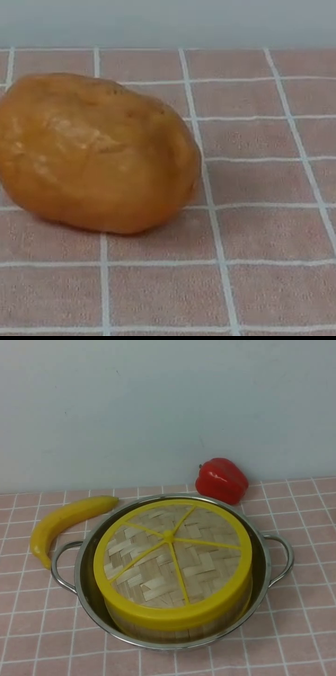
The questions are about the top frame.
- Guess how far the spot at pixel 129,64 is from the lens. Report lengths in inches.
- 21.1 in
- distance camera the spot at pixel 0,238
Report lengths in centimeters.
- 39.2 cm
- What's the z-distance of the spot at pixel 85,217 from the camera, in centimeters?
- 37.9 cm
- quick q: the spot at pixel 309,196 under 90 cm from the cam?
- yes
